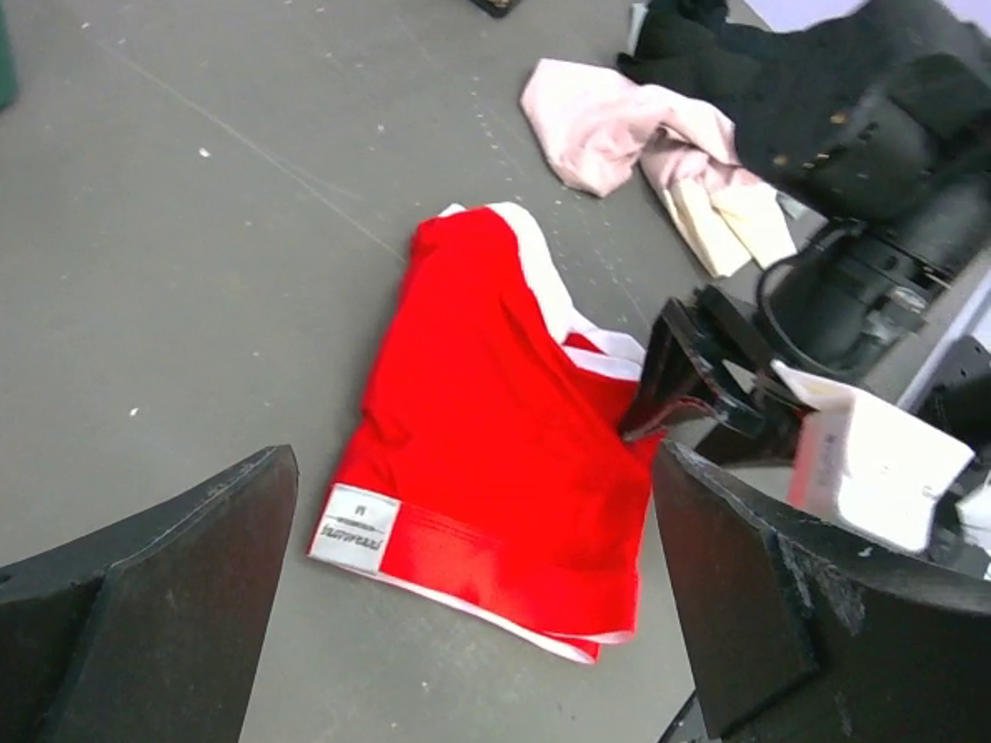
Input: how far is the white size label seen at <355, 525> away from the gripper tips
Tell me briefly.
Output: Approximately 17 centimetres.
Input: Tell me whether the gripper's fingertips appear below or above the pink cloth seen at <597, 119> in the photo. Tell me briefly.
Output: In the photo, the gripper's fingertips are below the pink cloth seen at <597, 119>.
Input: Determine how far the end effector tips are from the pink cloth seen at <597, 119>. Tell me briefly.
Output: Estimated at 39 centimetres.
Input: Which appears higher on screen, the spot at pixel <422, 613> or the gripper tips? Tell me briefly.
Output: The gripper tips are higher in the photo.
